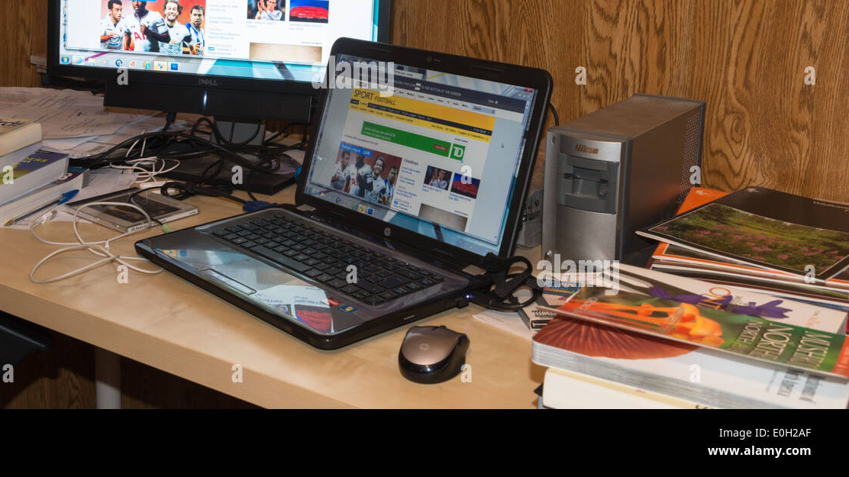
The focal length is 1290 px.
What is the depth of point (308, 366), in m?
1.241
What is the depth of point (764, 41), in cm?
158.0
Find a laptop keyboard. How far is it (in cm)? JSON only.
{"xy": [327, 258], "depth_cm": 142.6}
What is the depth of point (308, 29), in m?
1.747
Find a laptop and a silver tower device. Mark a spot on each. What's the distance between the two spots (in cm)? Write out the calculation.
Laptop: at (379, 196), depth ~ 150.5 cm
Silver tower device: at (618, 174), depth ~ 139.3 cm
Difference in the image plane ~ 25.7 cm
Depth difference = 150.5 - 139.3 = 11.2 cm
Total distance = sqrt(difference in the image plane**2 + depth difference**2) = sqrt(25.7**2 + 11.2**2) = 28.0 cm
